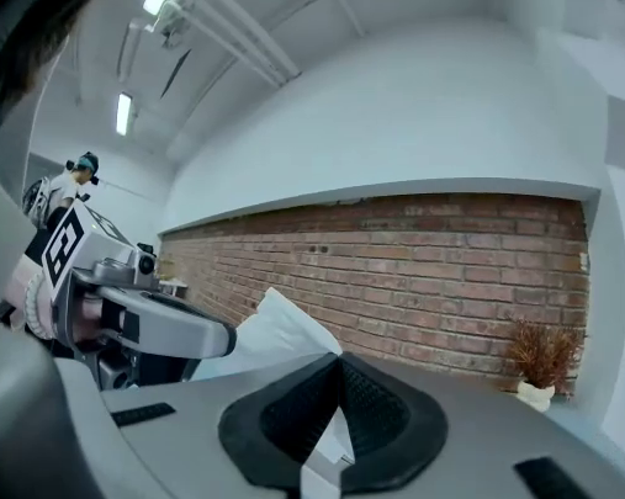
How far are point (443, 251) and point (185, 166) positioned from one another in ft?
13.484

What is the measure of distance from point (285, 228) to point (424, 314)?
84.2 centimetres

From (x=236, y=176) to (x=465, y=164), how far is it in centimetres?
147.7

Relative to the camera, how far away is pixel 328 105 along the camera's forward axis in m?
0.963

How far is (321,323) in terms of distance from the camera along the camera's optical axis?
0.790 metres

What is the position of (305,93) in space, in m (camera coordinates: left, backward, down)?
(0.089, -1.190, -1.172)

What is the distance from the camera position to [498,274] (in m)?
0.425

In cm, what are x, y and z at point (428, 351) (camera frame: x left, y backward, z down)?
(-38.6, -50.3, 34.8)

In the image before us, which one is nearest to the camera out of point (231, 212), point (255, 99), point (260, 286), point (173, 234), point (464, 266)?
point (464, 266)

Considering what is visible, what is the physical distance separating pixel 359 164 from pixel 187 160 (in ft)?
12.401

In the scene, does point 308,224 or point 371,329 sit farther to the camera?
point 308,224

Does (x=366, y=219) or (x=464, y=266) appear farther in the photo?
(x=366, y=219)

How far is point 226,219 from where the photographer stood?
1.621 meters

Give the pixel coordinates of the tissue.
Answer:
[273,323]

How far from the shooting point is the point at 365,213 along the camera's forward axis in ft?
2.602

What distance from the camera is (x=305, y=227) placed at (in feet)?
3.267

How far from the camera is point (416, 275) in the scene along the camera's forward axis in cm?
60.1

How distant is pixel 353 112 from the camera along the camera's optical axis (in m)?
0.822
